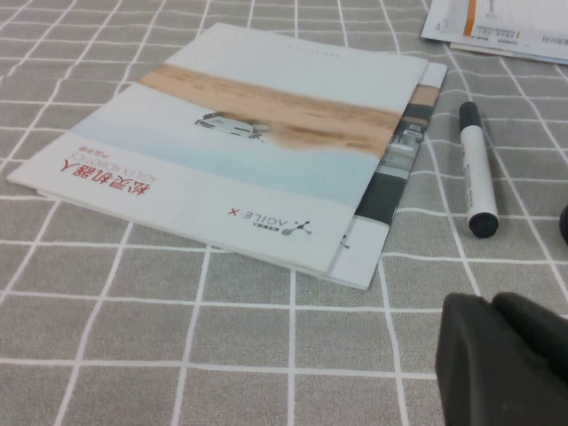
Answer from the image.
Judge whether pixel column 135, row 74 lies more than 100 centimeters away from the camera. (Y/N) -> N
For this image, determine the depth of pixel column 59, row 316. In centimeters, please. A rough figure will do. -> 28 centimeters
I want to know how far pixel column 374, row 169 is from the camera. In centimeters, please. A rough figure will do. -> 35 centimeters
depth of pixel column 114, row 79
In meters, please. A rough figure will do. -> 0.47 meters
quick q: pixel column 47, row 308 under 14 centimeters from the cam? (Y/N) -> N
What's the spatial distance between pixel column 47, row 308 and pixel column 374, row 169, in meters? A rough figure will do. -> 0.21 meters
